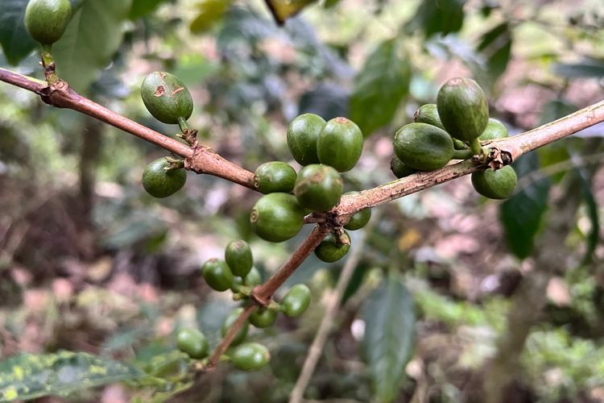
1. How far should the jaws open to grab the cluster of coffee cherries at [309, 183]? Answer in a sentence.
The physical width of the cluster of coffee cherries at [309, 183] comes out to 1.1 inches.
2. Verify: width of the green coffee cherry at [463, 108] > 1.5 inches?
No.
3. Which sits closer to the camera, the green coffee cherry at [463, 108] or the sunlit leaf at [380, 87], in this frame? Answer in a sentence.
When the green coffee cherry at [463, 108] and the sunlit leaf at [380, 87] are compared by distance to the camera, the closer is the green coffee cherry.
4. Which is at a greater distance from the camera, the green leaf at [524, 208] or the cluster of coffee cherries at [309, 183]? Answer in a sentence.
Of the two, the green leaf at [524, 208] and the cluster of coffee cherries at [309, 183], the farther is the green leaf.
